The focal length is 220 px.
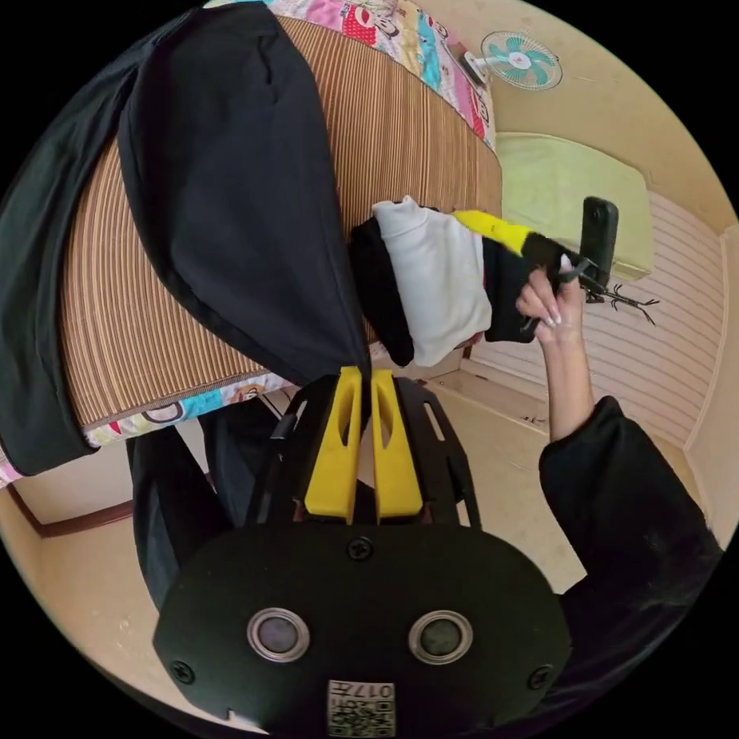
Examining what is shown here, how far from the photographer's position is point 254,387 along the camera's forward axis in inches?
11.99

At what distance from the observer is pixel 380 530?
49 mm

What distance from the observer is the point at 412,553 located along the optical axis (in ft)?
0.143

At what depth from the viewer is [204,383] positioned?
25.1 centimetres

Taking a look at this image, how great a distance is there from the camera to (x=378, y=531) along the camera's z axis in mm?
49

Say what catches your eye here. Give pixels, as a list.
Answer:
- striped mat [415, 135]
- black pants [232, 183]

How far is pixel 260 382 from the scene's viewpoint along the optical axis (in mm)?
305
